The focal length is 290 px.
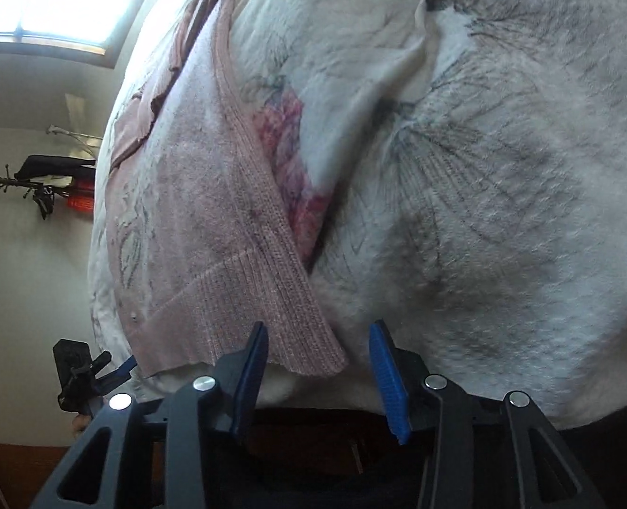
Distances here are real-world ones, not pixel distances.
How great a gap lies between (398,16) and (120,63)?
102.90 inches

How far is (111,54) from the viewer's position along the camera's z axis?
145.8 centimetres

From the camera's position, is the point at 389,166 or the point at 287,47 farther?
the point at 287,47

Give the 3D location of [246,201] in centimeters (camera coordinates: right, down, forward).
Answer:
(-3.4, -2.7, 14.6)

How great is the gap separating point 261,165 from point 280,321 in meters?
0.079

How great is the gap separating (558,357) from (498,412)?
0.027 meters

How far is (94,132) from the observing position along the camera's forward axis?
2.103 meters

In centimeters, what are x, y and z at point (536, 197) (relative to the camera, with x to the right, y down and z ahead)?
(6.4, -1.6, 6.4)

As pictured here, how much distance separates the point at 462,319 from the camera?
0.302ft

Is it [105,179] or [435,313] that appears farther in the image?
[105,179]

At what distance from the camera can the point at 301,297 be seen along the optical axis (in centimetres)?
13.0

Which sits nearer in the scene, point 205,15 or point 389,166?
point 389,166

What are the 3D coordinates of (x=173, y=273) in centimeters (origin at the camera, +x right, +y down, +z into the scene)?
(-12.7, 1.7, 24.3)

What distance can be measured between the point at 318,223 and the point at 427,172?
2.08 inches

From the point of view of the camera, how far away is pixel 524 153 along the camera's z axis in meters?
0.065

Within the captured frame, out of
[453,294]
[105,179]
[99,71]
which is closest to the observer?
[453,294]

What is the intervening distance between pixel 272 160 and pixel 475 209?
0.097 meters

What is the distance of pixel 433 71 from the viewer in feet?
0.266

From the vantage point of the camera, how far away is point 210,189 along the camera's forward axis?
175 mm

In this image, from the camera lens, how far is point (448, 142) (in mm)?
82

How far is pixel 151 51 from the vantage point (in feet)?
1.616

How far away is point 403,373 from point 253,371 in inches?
1.93

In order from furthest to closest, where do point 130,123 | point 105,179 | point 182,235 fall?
point 105,179 > point 130,123 > point 182,235
